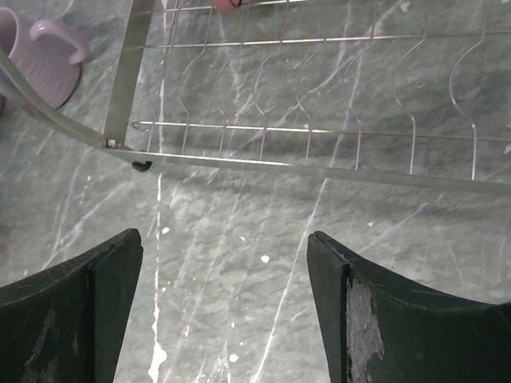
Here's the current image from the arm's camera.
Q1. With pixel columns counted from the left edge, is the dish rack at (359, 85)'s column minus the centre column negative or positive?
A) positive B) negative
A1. A

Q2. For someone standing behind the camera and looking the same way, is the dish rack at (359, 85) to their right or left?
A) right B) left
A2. A

